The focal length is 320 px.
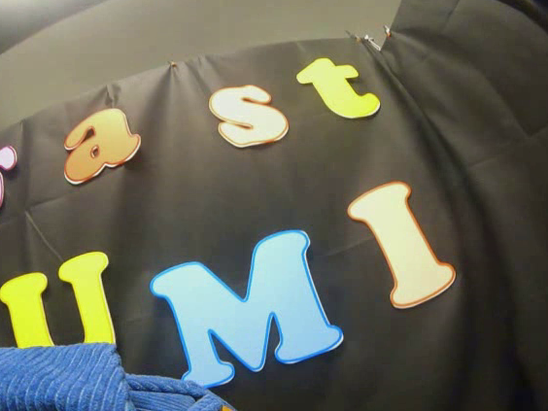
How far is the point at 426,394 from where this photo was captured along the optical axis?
0.50m

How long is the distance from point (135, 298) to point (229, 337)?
222 mm

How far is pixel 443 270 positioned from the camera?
60.9 cm

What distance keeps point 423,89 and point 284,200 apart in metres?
0.58

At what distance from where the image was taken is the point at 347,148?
74.9 cm

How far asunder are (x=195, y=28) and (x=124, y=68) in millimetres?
666

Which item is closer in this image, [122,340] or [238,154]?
[122,340]

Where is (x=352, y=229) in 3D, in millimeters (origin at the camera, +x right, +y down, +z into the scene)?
(171, 53, 659)

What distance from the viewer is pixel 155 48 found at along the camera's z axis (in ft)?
6.49

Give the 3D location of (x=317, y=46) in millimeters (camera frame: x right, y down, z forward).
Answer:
(185, -612, 922)

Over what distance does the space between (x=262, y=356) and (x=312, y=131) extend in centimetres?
59.5

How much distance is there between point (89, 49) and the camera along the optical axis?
1.73m

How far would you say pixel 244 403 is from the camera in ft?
1.61

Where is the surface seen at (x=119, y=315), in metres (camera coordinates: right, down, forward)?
(-0.321, 0.261, 0.558)

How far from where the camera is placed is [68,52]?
1.66 metres

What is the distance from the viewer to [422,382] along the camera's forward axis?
1.677ft

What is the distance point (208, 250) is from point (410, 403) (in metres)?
0.59

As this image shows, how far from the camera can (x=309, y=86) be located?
836 mm

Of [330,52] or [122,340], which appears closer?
[122,340]

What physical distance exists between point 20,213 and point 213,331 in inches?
24.59
